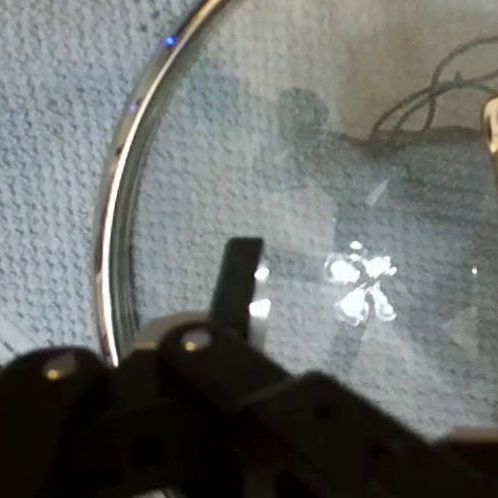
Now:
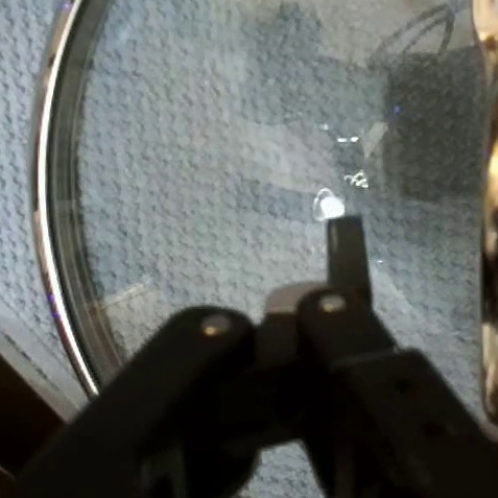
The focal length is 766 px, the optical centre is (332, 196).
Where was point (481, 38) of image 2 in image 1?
[492, 148]
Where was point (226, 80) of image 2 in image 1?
[264, 174]
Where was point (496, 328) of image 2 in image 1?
out of view
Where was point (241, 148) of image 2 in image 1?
[278, 234]
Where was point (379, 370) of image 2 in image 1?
on the gripper
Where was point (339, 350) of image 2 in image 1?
on the gripper
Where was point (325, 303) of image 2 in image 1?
on the gripper
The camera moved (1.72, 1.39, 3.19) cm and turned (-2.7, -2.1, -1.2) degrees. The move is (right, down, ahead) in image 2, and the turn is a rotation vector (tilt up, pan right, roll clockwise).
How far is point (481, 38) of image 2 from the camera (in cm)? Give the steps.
Match in image 1: (492, 148)
Lens distortion: small
With the camera's turn undone = (492, 148) rotated by (2.7, 2.1, 1.2) degrees = (524, 115)
Shift in y = 115 - 38 = 77 px
Pixels from centre = 115 - 196 = -81 px
Depth = (focal length · move down - pixels from centre · move ahead) / shift = (766 · 1.39 - (-81) · 3.19) / 77 = (1064.74 - (-258.39)) / 77 = 1323.13 / 77 = 17.2 cm
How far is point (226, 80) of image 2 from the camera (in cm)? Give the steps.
Match in image 1: (264, 174)
Lens distortion: small
With the camera's turn undone = (264, 174) rotated by (2.7, 2.1, 1.2) degrees = (293, 137)
Shift in x = 293 - 226 = 67 px
Pixels from centre = 293 - 332 = -39 px
Depth = (focal length · move right - pixels from centre · move ahead) / shift = (766 · 1.72 - (-39) · 3.19) / 67 = (1317.52 - (-124.41)) / 67 = 1441.93 / 67 = 21.5 cm
